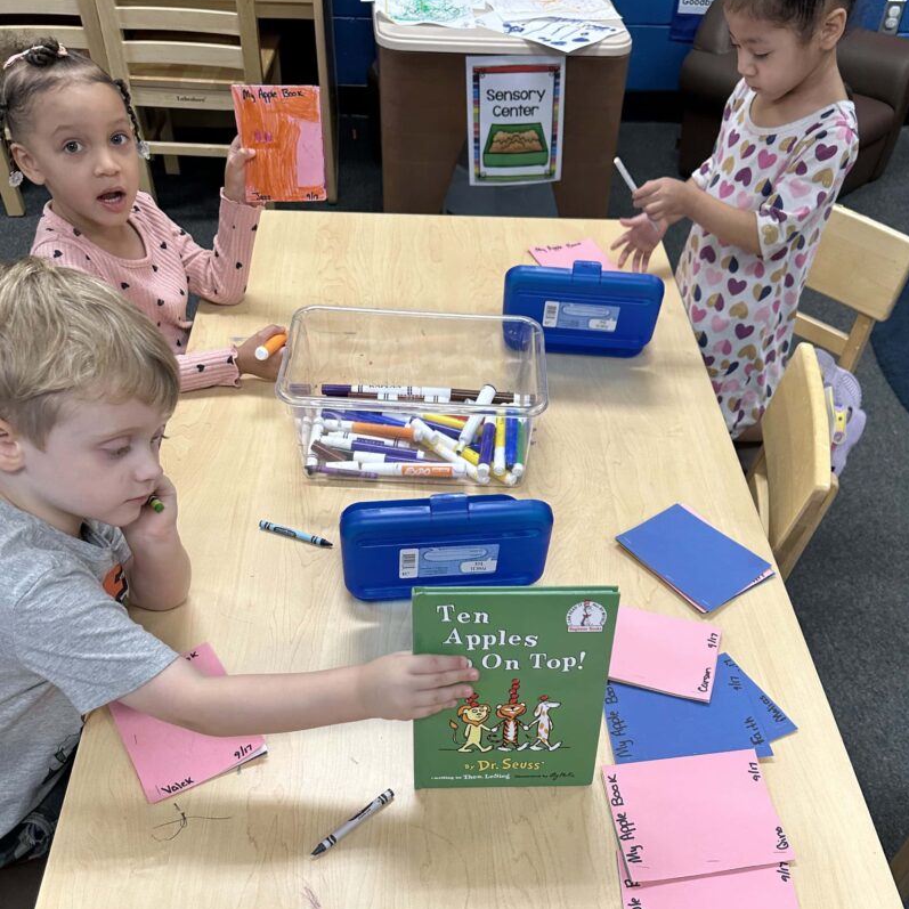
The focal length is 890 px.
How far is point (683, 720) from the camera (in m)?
1.003
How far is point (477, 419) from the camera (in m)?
1.276
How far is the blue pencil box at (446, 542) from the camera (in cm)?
104.9
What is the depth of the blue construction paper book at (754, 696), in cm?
102.7
